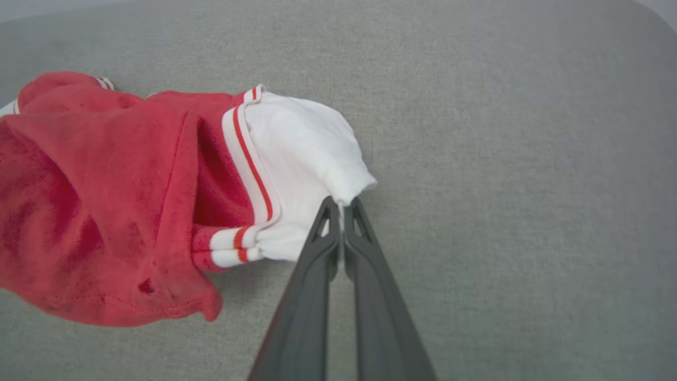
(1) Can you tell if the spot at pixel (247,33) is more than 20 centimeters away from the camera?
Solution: Yes.
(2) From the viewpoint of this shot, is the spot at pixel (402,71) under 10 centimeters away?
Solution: No.
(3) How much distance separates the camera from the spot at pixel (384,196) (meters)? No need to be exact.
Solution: 0.18 meters.
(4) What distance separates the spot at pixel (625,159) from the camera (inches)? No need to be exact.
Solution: 7 inches.
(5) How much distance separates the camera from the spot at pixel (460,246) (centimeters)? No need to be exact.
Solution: 16 centimeters.
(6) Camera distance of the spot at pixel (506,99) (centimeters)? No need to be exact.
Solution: 20 centimeters.
